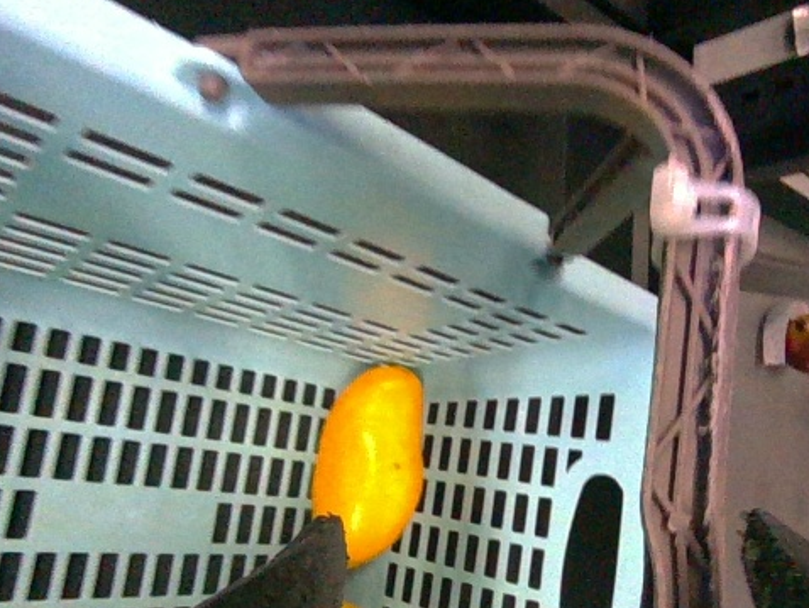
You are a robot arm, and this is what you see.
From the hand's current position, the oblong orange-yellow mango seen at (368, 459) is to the left.
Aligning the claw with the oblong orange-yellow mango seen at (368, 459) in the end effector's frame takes 0.066 m left and 0.149 m down.
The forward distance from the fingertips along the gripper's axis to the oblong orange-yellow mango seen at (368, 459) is 0.226 m.
